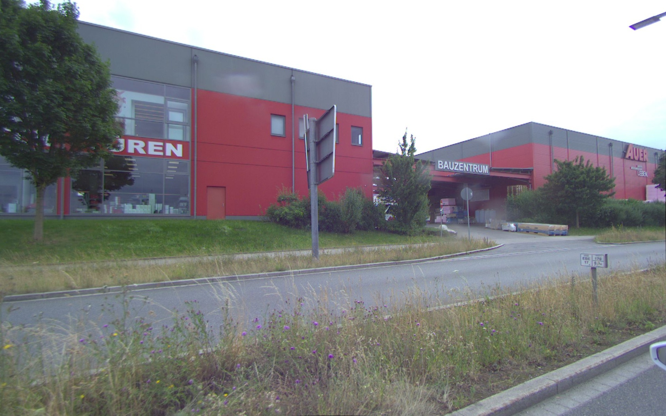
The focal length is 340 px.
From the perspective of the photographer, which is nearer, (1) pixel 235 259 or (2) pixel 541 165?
(1) pixel 235 259

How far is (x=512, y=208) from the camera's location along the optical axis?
3726cm

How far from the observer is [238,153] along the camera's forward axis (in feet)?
76.3

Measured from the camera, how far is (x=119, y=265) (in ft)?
27.7

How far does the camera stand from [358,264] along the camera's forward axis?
404 inches

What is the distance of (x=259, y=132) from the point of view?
24010mm

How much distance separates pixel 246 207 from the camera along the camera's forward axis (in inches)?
919

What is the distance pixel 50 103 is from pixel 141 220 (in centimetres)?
703

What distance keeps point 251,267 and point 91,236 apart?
1002cm

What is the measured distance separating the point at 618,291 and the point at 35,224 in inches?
733

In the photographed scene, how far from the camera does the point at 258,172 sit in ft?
78.3

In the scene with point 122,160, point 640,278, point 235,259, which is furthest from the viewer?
point 122,160

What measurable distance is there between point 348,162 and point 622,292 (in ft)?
72.9

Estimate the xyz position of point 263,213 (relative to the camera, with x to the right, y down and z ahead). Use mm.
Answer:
(-4609, 180, 21770)

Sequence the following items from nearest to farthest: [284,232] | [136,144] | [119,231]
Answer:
[119,231] → [284,232] → [136,144]

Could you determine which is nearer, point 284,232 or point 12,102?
point 12,102

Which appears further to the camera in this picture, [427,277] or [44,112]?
[44,112]

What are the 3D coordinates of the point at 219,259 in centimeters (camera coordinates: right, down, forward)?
(-377, 153, 1105)

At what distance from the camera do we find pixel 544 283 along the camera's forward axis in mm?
5571

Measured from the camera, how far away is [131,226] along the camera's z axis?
653 inches

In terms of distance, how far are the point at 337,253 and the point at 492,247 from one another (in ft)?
24.6

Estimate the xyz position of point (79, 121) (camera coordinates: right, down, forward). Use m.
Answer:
(-9.51, -3.18, 12.67)

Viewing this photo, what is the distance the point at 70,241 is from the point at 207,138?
1051cm
